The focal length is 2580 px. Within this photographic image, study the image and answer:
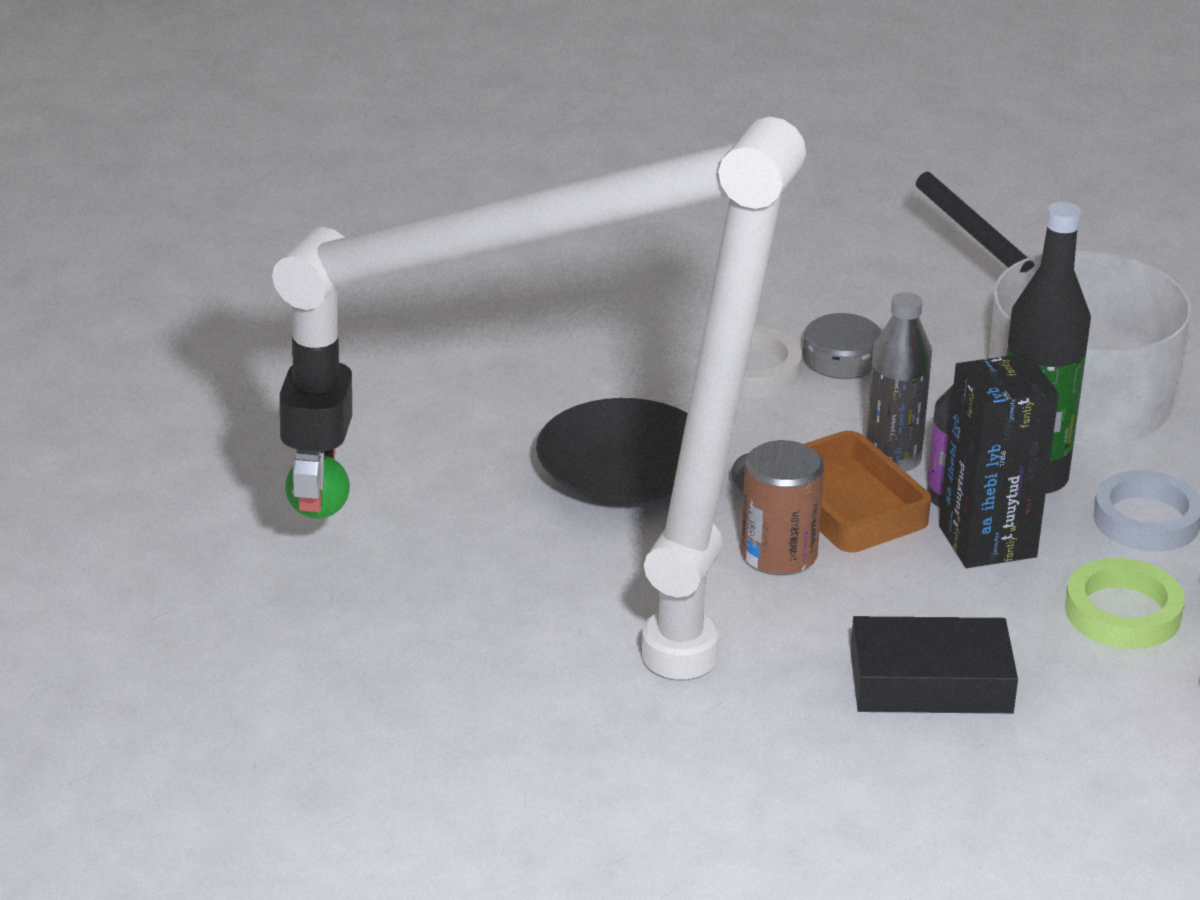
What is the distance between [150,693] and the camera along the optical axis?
229.6 cm

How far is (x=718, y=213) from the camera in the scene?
302.5 cm

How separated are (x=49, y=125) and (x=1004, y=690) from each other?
1.515 meters

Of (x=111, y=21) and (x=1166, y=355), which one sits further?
(x=111, y=21)

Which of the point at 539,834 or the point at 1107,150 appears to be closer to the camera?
the point at 539,834

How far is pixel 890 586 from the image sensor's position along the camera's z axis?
95.90 inches

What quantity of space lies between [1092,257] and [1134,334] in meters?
0.097

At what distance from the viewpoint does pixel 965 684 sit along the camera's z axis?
2265 mm

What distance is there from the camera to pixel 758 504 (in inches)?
94.83

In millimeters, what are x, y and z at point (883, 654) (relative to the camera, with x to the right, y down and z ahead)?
(251, 181, 2287)

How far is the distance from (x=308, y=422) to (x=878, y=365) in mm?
580

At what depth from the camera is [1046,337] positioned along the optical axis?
8.070 feet

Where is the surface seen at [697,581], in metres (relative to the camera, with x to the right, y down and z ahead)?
(0.085, 0.115, 2.250)

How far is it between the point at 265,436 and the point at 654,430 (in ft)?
1.300

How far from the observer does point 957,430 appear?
7.969 ft

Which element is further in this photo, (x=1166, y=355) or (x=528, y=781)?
(x=1166, y=355)

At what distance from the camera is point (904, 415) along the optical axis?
2.553 meters

